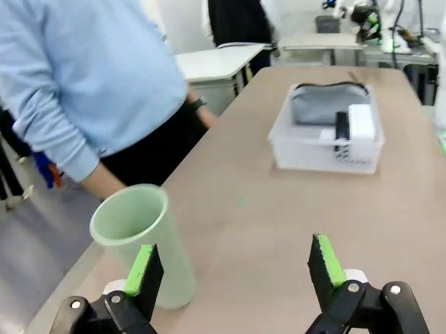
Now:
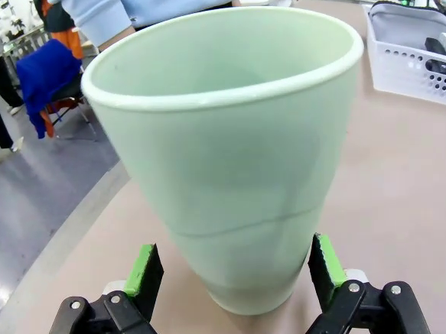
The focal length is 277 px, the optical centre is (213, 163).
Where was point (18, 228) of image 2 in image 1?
[32, 268]
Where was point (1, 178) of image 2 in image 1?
[13, 223]
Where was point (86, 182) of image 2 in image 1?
hidden
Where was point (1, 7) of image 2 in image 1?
hidden
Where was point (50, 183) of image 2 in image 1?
[60, 229]
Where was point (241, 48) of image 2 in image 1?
[139, 197]
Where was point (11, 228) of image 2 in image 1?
[26, 269]
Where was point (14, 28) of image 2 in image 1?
hidden
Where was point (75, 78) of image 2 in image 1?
hidden
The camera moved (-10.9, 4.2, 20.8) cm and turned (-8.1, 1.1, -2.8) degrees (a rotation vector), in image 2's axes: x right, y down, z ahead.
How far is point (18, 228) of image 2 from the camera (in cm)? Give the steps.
Same point in image 1: (32, 268)
Lens distortion: too large to triangulate
Estimated depth ≈ 139.2 cm
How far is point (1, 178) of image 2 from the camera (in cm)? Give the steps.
Same point in image 1: (13, 223)
Lens distortion: too large to triangulate
Estimated depth ≈ 182.3 cm
